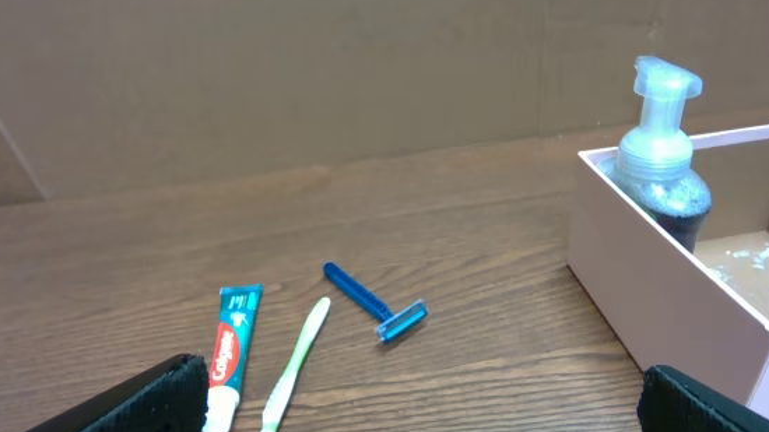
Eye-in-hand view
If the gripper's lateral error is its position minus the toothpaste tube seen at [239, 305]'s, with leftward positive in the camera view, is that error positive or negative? Negative
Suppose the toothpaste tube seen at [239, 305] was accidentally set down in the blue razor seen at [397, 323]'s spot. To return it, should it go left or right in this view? Left
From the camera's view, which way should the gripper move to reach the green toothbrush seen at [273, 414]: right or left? Left
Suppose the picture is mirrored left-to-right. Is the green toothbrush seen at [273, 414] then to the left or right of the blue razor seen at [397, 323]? Right
